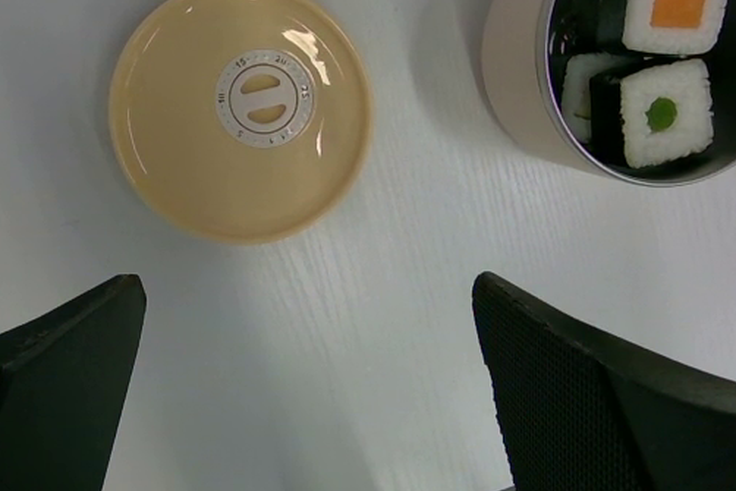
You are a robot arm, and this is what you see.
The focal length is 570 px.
Query: What is the projected distance from the fingertips to the round tan lid along the approach direction?
(A) 17.5cm
(B) 11.9cm
Result: B
